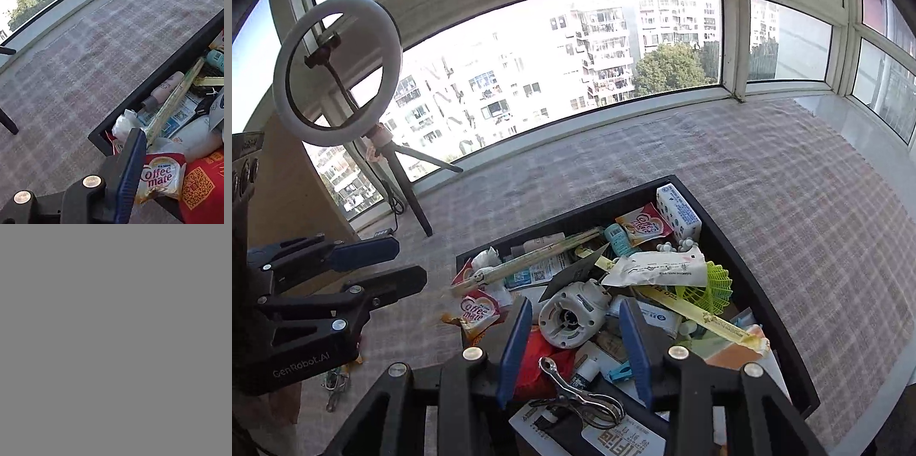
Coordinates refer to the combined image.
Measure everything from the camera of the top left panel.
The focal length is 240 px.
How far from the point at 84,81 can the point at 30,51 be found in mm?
149

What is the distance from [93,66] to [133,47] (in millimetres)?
74

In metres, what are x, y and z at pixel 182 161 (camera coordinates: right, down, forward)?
(0.072, 0.054, 0.247)

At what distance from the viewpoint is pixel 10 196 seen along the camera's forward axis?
336 millimetres

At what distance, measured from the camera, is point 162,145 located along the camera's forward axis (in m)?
0.263

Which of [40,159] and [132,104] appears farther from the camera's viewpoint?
[40,159]

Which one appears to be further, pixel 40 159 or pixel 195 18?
pixel 195 18

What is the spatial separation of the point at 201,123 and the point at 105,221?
234 millimetres

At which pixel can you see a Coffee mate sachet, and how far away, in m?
[161, 178], 0.242 m

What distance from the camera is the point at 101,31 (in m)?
0.426

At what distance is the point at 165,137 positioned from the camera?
0.939ft

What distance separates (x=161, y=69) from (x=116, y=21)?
17.5 cm

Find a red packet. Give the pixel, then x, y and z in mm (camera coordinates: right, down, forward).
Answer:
[210, 198], at (89, 87, 211)

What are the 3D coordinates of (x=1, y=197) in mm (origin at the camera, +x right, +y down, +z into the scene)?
(-182, 137, 338)

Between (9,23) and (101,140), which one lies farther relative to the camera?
(9,23)

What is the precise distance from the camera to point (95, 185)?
0.084 metres

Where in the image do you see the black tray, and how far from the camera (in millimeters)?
(167, 64), 309 millimeters

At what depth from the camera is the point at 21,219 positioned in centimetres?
7.2

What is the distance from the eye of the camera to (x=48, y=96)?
393mm

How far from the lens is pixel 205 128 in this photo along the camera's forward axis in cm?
27.3
